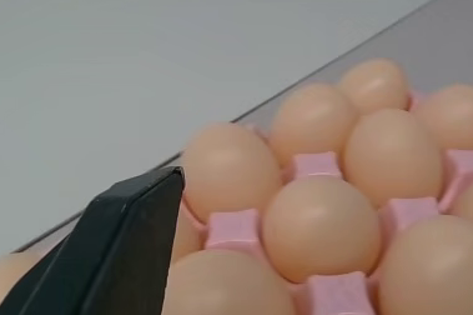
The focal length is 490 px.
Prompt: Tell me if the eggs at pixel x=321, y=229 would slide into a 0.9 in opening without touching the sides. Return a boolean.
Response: false

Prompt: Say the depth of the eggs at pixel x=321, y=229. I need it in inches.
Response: 6 in

